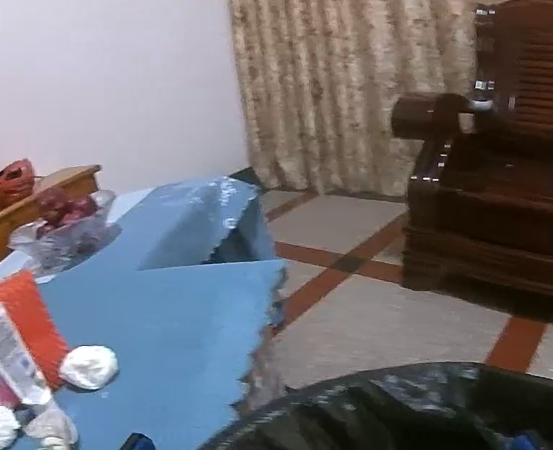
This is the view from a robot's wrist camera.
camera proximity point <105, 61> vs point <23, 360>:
point <23, 360>
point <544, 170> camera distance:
1.29 m
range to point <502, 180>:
1.23 m
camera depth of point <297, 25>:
2.29 m
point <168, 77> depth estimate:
2.36 m
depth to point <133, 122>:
2.22 m
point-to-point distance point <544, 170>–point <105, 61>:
2.05 m
